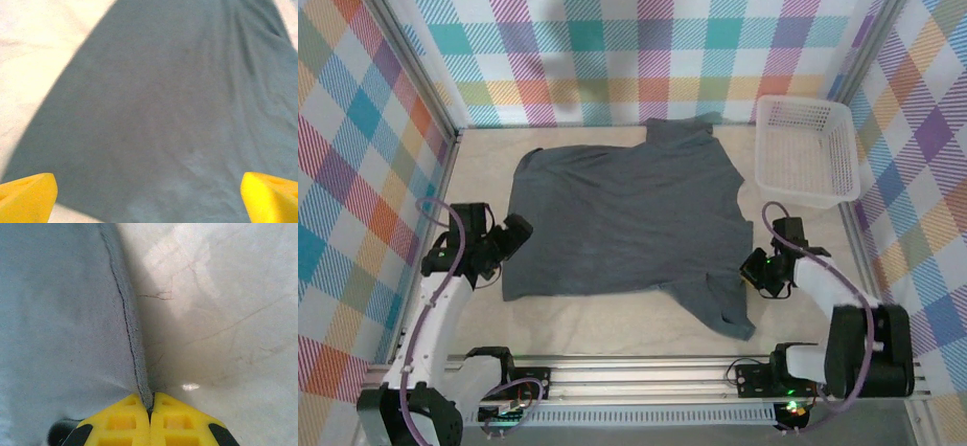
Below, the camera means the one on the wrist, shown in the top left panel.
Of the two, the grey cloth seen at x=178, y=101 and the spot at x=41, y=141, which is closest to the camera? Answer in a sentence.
Looking at the grey cloth seen at x=178, y=101 and the spot at x=41, y=141, the camera sits closer to the spot at x=41, y=141.
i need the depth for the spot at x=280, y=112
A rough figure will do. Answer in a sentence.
The estimated depth of the spot at x=280, y=112 from the camera is 397 millimeters.
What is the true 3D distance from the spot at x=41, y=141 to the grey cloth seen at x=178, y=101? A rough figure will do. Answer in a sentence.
distance from the spot at x=41, y=141 to the grey cloth seen at x=178, y=101 is roughly 179 millimeters
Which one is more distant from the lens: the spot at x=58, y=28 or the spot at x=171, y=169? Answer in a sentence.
In terms of distance to the camera, between the spot at x=58, y=28 and the spot at x=171, y=169 the larger belongs to the spot at x=171, y=169.
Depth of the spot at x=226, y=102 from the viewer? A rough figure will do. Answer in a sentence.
Looking through the camera, the spot at x=226, y=102 is about 318 millimeters away.
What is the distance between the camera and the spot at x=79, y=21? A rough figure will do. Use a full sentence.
The distance between the camera and the spot at x=79, y=21 comes out to 208 millimeters.
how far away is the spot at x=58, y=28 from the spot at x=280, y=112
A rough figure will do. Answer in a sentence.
The real-world distance between the spot at x=280, y=112 and the spot at x=58, y=28 is approximately 435 millimeters.
